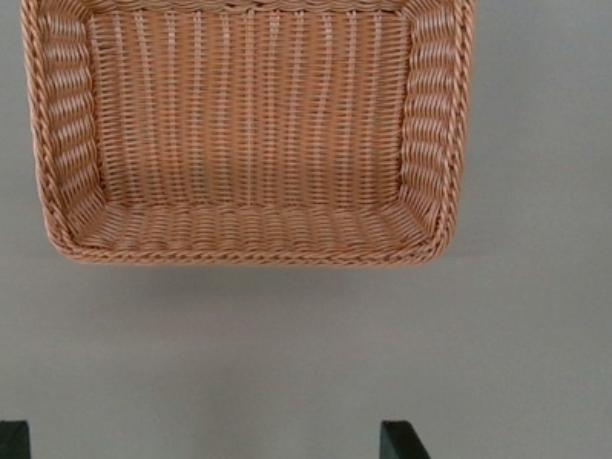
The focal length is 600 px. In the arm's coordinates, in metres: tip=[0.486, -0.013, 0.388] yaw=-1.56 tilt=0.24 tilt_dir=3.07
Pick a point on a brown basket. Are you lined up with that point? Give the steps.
Brown basket: pixel (241, 109)
Spot straight below the gripper: (239, 140)
Error right in the picture ≈ 0.002 m
Error up in the picture ≈ 0.028 m
Picture right, in the arm's axes = (cos(yaw), sin(yaw)) = (cos(-1.56), sin(-1.56)) = (0.011, -1.000)
Picture up, in the arm's axes = (-sin(yaw), cos(yaw)) = (1.000, 0.011)
Move = error right · picture right + error up · picture up = 0.002 · (0.011, -1.000) + 0.028 · (1.000, 0.011) = (0.028, -0.002) m
Goal = tip + move = (0.486, -0.013) + (0.028, -0.002) = (0.514, -0.015) m
Length of the move = √(0.028² + (-0.002)²) = 0.028 m
Lined up (within 0.02 m)? 0.028 ≥ 0.02, so no
